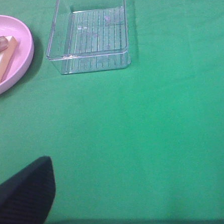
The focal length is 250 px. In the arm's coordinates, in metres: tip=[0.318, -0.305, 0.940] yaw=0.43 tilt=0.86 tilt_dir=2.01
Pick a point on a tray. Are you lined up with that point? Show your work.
Tray: pixel (92, 36)
Where the gripper would land, going straight down: (140, 213)
Error right in the picture ≈ -0.088 m
Error up in the picture ≈ 0.319 m
Picture right, in the arm's axes = (cos(yaw), sin(yaw)) = (cos(0.43), sin(0.43)) = (0.909, 0.417)
Picture up, in the arm's axes = (-sin(yaw), cos(yaw)) = (-0.417, 0.909)
Move = error right · picture right + error up · picture up = -0.088 · (0.909, 0.417) + 0.319 · (-0.417, 0.909) = (-0.213, 0.253) m
New position = tip + move = (0.318, -0.305) + (-0.213, 0.253) = (0.105, -0.052) m
Distance to move = √((-0.213)² + 0.253²) = 0.331 m
Lined up (within 0.02 m)? 0.331 ≥ 0.02, so no
